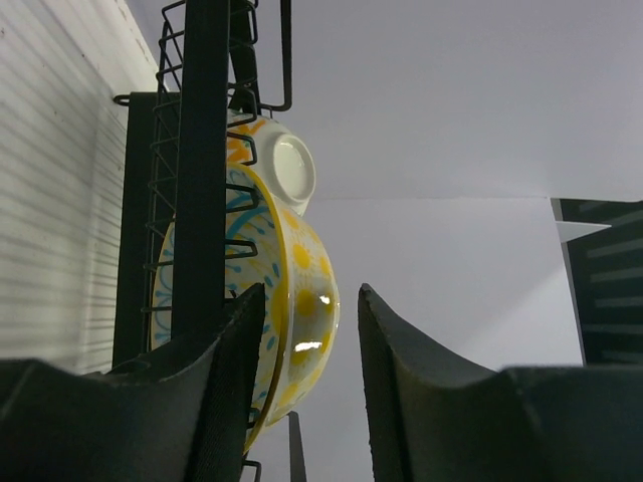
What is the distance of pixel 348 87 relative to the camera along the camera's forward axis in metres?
0.515

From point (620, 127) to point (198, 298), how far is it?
2.590ft

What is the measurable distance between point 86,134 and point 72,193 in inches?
1.97

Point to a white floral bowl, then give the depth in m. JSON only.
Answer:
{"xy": [286, 167], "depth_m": 0.295}

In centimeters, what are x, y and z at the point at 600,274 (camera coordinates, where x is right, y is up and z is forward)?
(193.1, -21.6, 274.6)

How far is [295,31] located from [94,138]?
235 mm

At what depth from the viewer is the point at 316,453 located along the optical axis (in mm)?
932

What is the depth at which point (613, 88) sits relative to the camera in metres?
0.545

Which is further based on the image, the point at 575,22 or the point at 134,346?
the point at 575,22

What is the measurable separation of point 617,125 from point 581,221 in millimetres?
2635

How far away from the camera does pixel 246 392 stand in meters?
0.112

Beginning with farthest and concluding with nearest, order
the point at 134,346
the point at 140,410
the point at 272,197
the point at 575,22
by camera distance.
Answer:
1. the point at 575,22
2. the point at 134,346
3. the point at 272,197
4. the point at 140,410

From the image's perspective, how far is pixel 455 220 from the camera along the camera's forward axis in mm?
1101

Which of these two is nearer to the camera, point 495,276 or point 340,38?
point 340,38

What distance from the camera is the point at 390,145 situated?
0.701m

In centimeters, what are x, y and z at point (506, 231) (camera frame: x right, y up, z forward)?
(51.4, 3.7, 112.1)

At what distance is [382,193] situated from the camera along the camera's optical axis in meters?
1.019

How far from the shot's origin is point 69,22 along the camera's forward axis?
264mm
